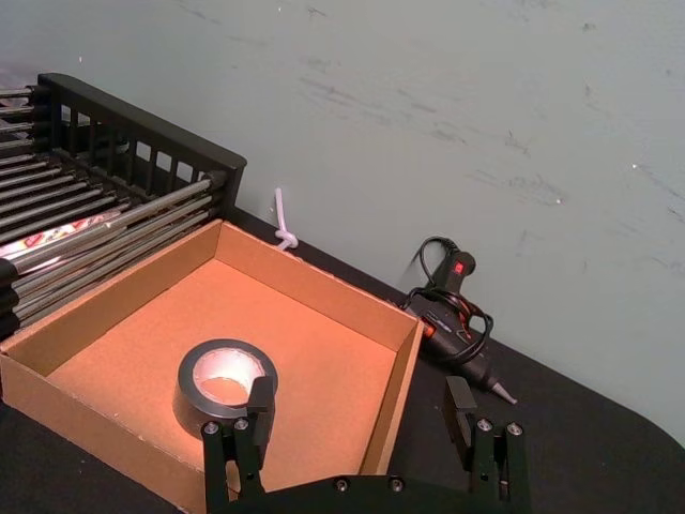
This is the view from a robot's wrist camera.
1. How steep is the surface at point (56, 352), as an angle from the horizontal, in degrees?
88
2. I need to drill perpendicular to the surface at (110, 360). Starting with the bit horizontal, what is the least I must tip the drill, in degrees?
87
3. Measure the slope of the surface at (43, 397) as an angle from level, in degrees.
89
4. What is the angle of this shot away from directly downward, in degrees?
59
